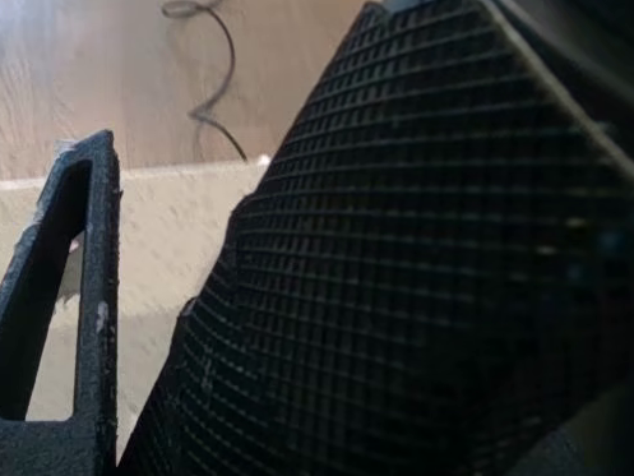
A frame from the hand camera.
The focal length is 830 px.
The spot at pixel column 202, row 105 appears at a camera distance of 1538 mm.
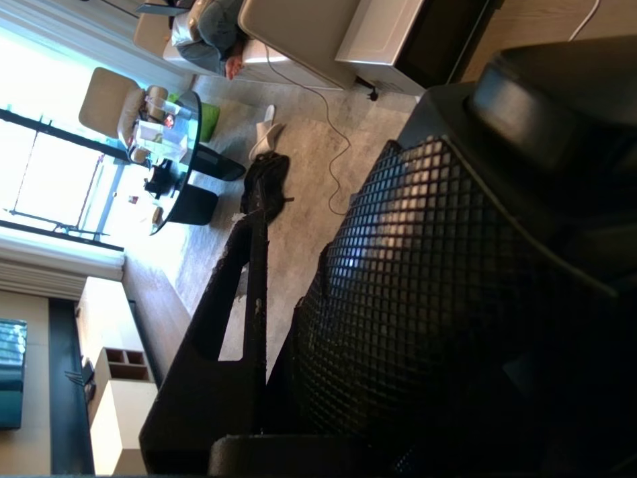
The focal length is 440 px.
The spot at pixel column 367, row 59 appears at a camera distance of 1574 mm.
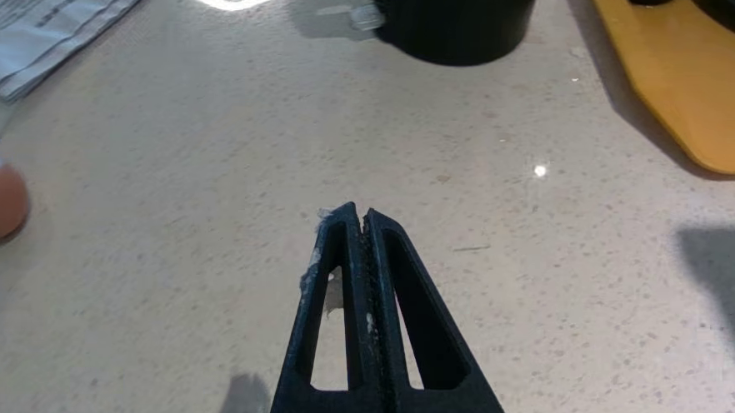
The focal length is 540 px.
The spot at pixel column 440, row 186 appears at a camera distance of 401 mm.
